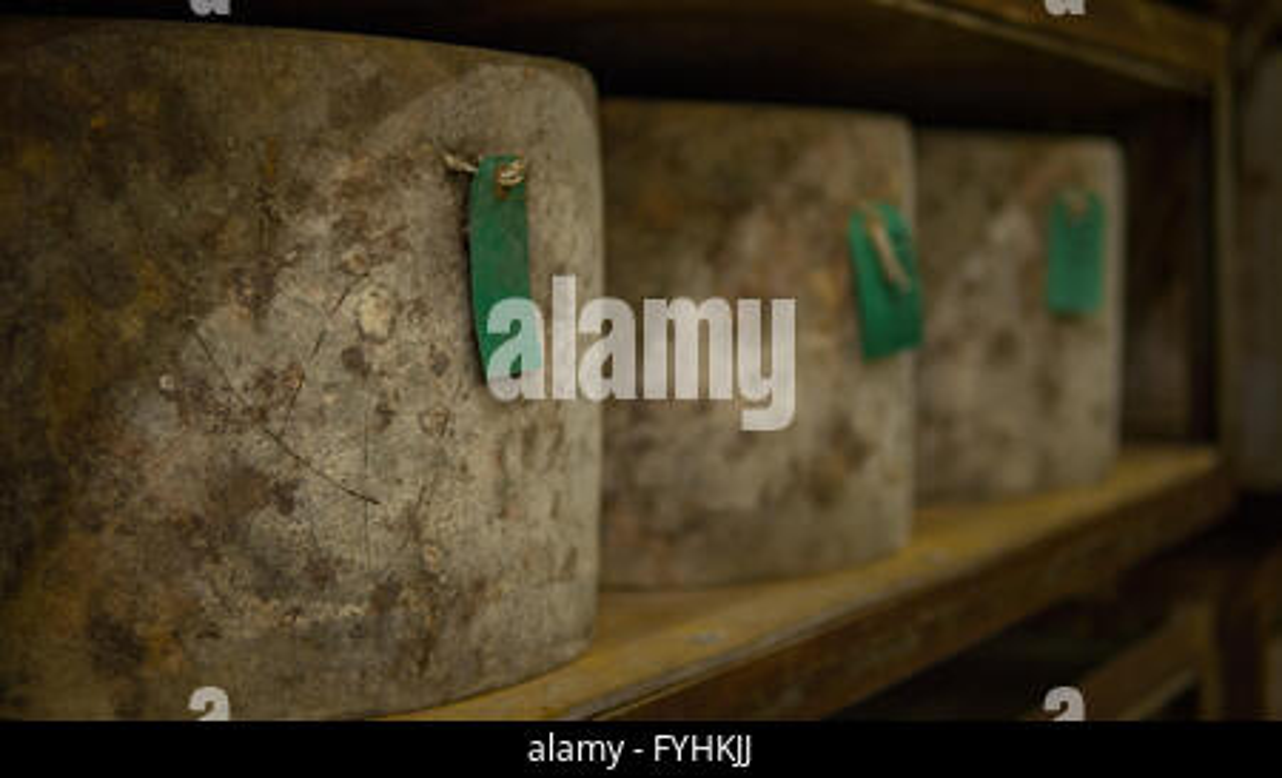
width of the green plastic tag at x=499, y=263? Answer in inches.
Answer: 1.0 inches
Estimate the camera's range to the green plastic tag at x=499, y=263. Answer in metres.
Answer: 1.021 metres
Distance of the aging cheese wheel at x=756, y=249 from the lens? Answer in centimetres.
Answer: 125.4 centimetres
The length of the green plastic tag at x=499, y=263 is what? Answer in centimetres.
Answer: 9.8 centimetres
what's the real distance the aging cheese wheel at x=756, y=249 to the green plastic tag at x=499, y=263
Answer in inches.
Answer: 10.5 inches
